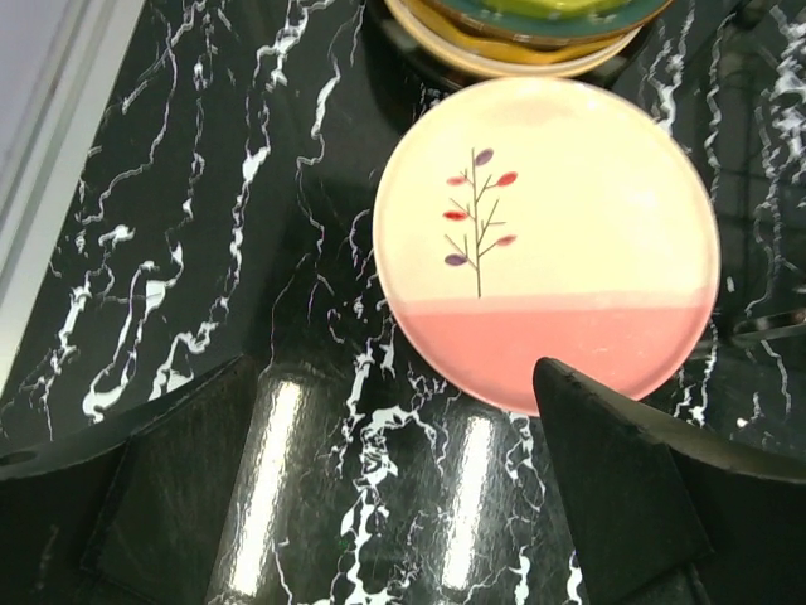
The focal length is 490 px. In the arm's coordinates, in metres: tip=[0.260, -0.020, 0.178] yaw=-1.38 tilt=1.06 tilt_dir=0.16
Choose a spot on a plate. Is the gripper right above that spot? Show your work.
Plate: pixel (588, 271)
Where the gripper would land: (385, 387)
Offset right in the picture ≈ 0.124 m
Offset up in the picture ≈ 0.071 m
Picture right, in the arm's axes = (cos(yaw), sin(yaw)) = (cos(-1.38), sin(-1.38)) = (0.190, -0.982)
Picture up, in the arm's axes = (-sin(yaw), cos(yaw)) = (0.982, 0.190)
Move = offset right × picture right + offset up × picture up = 0.124 × (0.190, -0.982) + 0.071 × (0.982, 0.190) = (0.093, -0.108) m
New position = tip + move = (0.260, -0.020) + (0.093, -0.108) = (0.353, -0.128) m
Distance to move = √(0.093² + (-0.108)²) = 0.143 m
Lined up (within 0.02 m)? 0.143 ≥ 0.02, so no
